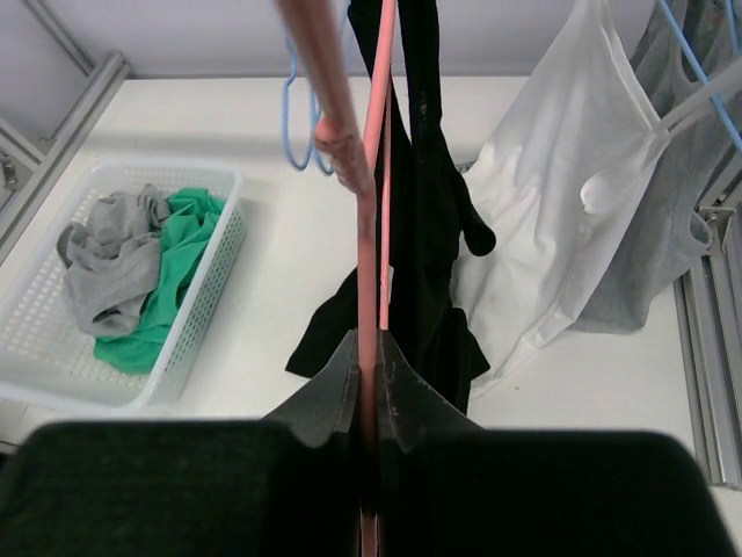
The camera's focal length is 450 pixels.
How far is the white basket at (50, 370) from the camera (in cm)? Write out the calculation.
Physical span ~ 35.0 cm
Opposite edges: (66, 411), (165, 160)
Span in the image = sqrt((165 - 66)**2 + (411 - 160)**2) = 270 px
Depth = focal length * physical span / span in the image = 450 * 35.0 / 270 = 58.3 cm
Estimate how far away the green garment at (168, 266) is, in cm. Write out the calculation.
Physical span ~ 26.1 cm
Opposite edges: (117, 368), (207, 191)
Span in the image = sqrt((207 - 117)**2 + (368 - 191)**2) = 199 px
Depth = focal length * physical span / span in the image = 450 * 26.1 / 199 = 59.0 cm
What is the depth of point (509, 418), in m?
0.50
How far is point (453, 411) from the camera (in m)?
0.08
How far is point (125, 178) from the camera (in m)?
0.67
